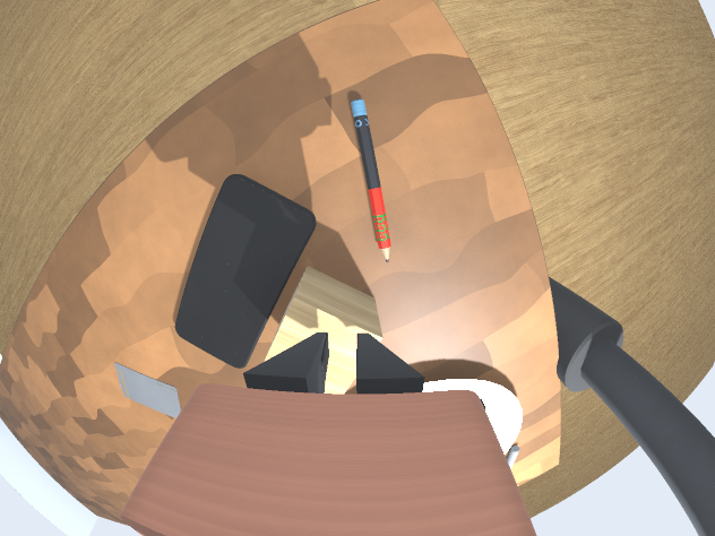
Is the card at pixel (148, 391) farther from the camera than the phone at pixel (241, 268)?
a: Yes
b: No
a

Is the spot at pixel (259, 307) farther from the camera than the cube at pixel (332, 316)?
a: No
b: Yes
b

Is the spot at pixel (66, 382) farther from the camera than the pencil at pixel (371, 176)?
a: Yes
b: No
a

Is the spot at pixel (506, 288) farther from the camera than the spot at pixel (191, 106)?
a: No
b: Yes
b

Is the spot at pixel (67, 264) farther from the camera than the spot at pixel (117, 113)?
a: No
b: Yes
a

